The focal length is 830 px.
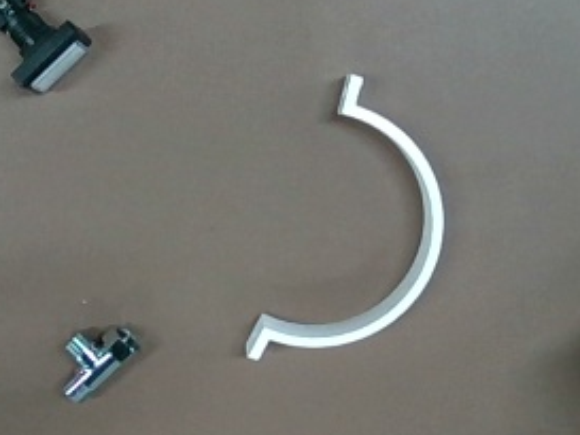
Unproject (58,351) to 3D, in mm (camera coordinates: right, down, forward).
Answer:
(-159, 92, 551)

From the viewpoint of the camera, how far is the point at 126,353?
543mm

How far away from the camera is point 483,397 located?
57.8 cm

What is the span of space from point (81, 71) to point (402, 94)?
20.8 centimetres

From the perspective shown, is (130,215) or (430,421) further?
(430,421)

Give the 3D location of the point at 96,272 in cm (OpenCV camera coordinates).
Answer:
(-13.1, 3.7, 54.5)

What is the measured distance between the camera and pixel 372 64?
0.541 m

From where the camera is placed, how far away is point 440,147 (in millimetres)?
552

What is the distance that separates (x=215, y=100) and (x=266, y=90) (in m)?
0.034

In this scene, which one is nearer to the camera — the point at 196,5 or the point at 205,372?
the point at 196,5

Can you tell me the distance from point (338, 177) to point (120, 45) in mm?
166

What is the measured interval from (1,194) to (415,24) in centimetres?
29.2

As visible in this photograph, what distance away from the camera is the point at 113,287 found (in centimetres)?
54.7

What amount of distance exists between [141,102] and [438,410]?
289mm

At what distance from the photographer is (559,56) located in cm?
55.0

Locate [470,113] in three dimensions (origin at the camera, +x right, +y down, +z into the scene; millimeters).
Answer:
(114, -67, 550)

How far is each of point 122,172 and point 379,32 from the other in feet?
0.620

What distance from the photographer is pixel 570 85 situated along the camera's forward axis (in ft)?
1.814

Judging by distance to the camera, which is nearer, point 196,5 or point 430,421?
point 196,5

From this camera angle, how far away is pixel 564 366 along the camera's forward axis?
0.580 meters

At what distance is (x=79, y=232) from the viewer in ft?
1.772
